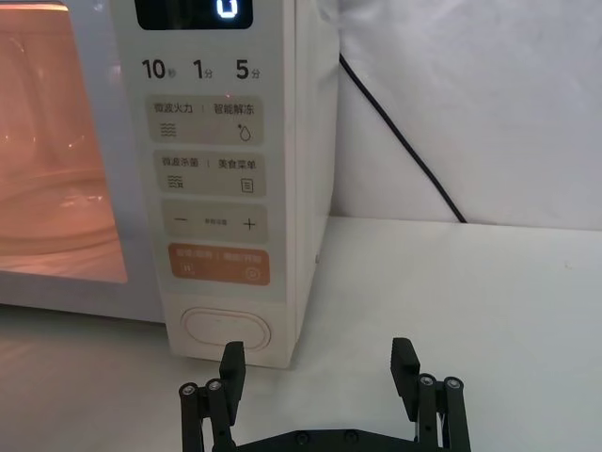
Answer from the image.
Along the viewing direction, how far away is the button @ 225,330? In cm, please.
Approx. 23.0 cm

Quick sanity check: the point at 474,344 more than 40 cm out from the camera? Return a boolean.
False

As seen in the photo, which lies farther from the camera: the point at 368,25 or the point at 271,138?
The point at 368,25

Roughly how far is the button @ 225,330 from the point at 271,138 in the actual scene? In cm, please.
Approx. 12.3 cm

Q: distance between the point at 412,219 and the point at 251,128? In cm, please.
Approx. 35.8 cm

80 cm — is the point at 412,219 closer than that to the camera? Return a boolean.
True

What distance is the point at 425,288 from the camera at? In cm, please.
Approx. 34.7 cm

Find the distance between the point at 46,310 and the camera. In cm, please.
Approx. 30.8 cm

